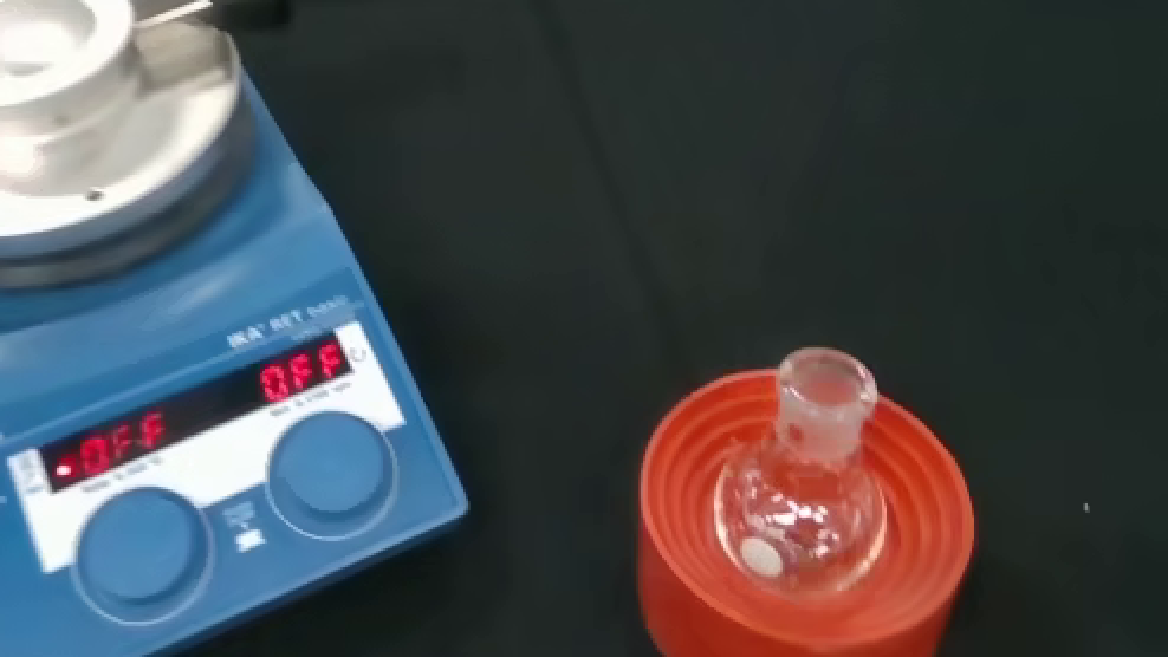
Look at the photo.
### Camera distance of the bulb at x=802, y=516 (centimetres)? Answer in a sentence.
The distance between the lens and the bulb at x=802, y=516 is 41.6 centimetres.

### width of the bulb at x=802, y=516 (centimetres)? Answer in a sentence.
The estimated width of the bulb at x=802, y=516 is 4.1 centimetres.

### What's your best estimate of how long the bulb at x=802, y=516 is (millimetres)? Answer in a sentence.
From one end to the other, the bulb at x=802, y=516 is roughly 72 millimetres.

